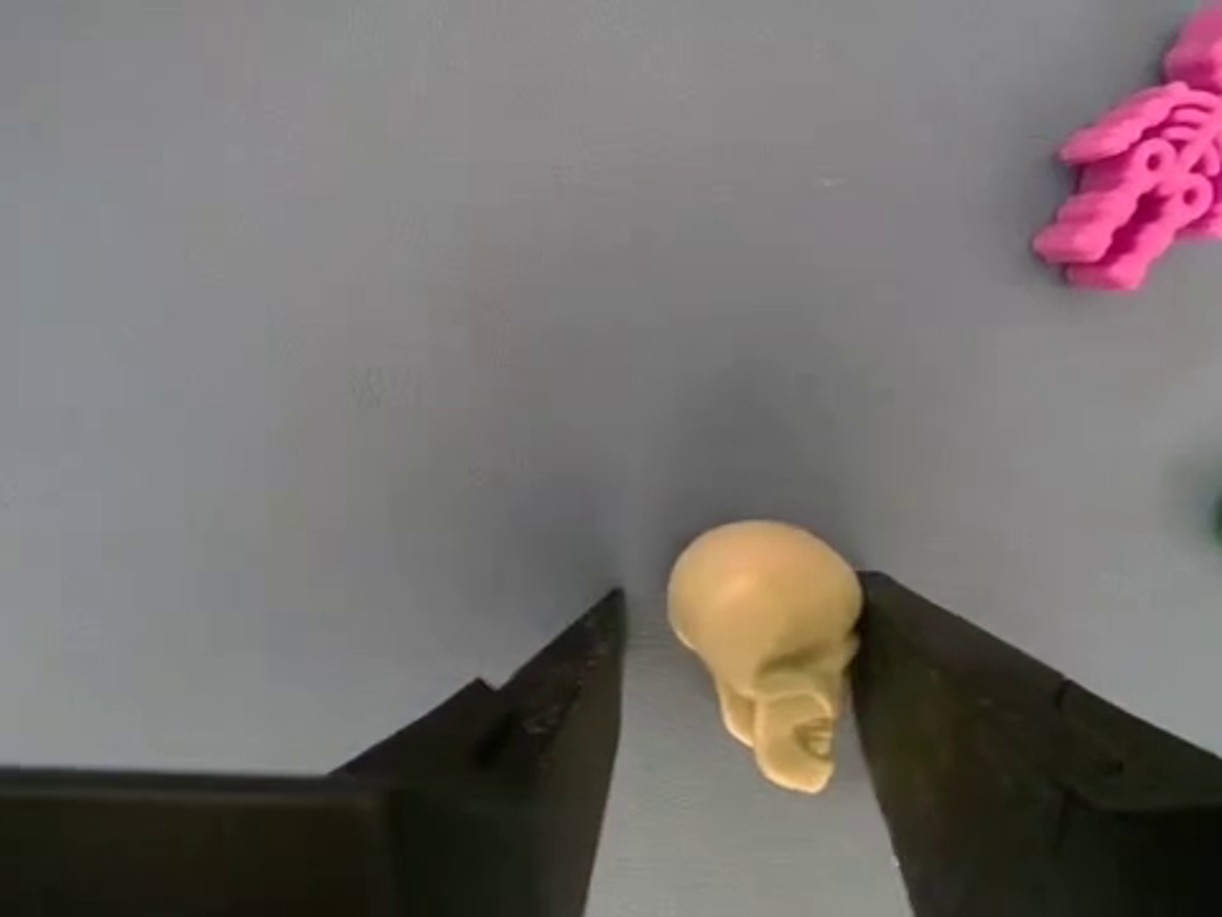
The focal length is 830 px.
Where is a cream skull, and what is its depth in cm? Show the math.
Position in the image: (765, 597)
Edges: (738, 740), (780, 522)
Size in pixels = √((780 − 738)² + (740 − 522)²) = 222 px
Physical size ≈ 2.7 cm
Distance from the camera = focal length × physical size ÷ size in pixels = 830 × 2.7 ÷ 222 = 10.1 cm
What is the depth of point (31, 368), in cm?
9.6
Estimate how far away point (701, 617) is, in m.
0.096
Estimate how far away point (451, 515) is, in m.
0.103
